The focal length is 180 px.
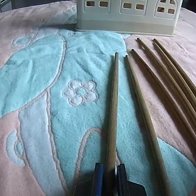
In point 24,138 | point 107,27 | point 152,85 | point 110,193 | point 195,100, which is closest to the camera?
point 110,193

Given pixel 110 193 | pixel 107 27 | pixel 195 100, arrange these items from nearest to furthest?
pixel 110 193 < pixel 195 100 < pixel 107 27

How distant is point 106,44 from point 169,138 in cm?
17.9

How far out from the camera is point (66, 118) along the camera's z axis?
0.16 m

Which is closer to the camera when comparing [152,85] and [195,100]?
[195,100]

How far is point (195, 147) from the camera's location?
0.14 metres

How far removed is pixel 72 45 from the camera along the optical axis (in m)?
0.26

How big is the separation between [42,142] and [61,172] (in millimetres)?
32

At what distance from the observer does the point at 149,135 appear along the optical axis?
0.476 ft

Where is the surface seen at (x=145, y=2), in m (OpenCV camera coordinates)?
(0.078, -0.169, 0.269)

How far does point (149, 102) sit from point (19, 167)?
13.8 centimetres

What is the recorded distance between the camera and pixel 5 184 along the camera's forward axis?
0.11 m

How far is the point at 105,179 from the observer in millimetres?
116

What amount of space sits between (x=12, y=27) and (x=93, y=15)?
0.19 m

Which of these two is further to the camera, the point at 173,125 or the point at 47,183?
the point at 173,125

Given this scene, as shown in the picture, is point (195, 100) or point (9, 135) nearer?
point (9, 135)

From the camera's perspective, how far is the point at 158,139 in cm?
14.6

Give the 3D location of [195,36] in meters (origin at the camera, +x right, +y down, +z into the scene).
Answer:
(0.213, -0.148, 0.343)

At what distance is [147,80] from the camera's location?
0.21 m

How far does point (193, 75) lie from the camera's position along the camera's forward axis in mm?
224

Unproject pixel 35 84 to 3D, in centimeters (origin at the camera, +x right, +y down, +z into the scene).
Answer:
(-7.2, -1.7, 19.5)

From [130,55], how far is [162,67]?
0.158 feet

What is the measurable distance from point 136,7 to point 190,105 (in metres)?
0.20
